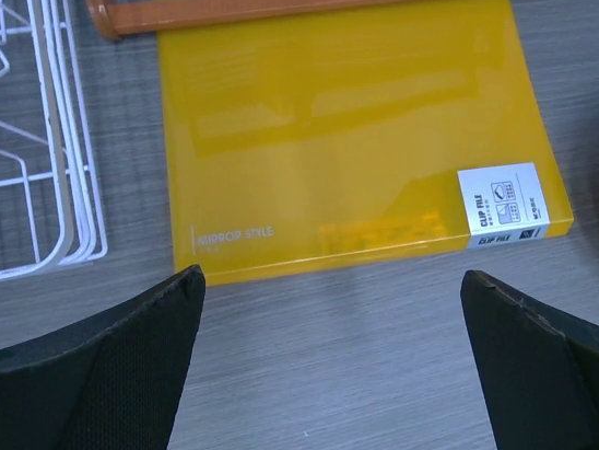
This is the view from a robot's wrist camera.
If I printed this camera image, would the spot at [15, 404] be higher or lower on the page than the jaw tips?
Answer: Lower
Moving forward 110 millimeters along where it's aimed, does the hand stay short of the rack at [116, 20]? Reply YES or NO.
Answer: YES
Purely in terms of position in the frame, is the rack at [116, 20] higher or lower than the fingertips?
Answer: Higher
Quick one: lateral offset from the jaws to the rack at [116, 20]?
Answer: Left by 16.5 centimeters
